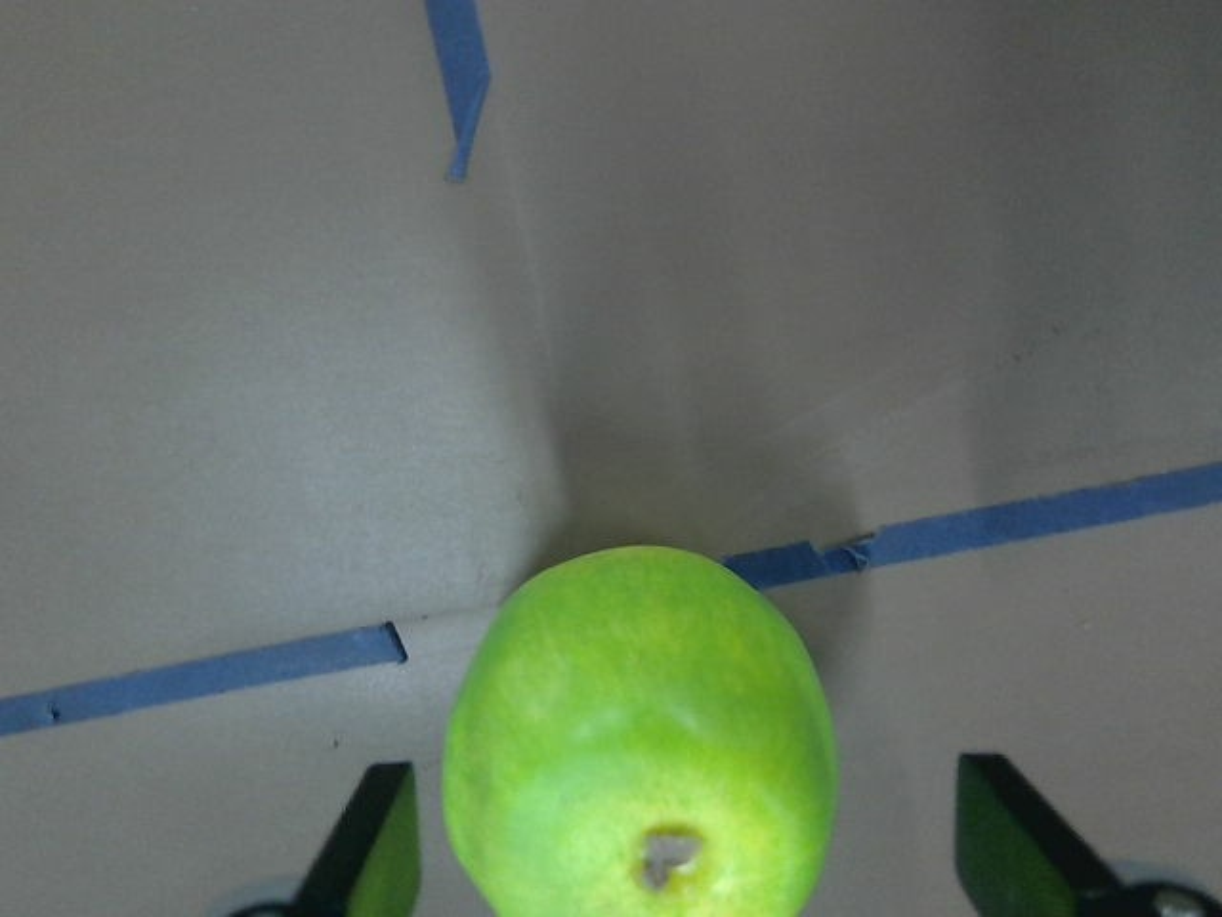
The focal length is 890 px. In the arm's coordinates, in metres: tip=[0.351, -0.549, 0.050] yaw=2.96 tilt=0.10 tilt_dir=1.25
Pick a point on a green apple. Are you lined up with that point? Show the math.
Green apple: at (638, 765)
Going straight down, the gripper lands at: (680, 780)
Gap right in the picture: about -0.008 m
Gap up in the picture: about 0.009 m
Picture right, in the arm's axes = (cos(yaw), sin(yaw)) = (cos(2.96), sin(2.96)) = (-0.984, 0.181)
Picture up, in the arm's axes = (-sin(yaw), cos(yaw)) = (-0.181, -0.984)
Move = gap right * picture right + gap up * picture up = -0.008 * (-0.984, 0.181) + 0.009 * (-0.181, -0.984) = (0.006, -0.010) m
Target = tip + move = (0.351, -0.549) + (0.006, -0.010) = (0.357, -0.559) m
Length of the move = sqrt(0.006^2 + (-0.010)^2) = 0.012 m
Lined up (within 0.02 m)? 0.012 < 0.02, so yes
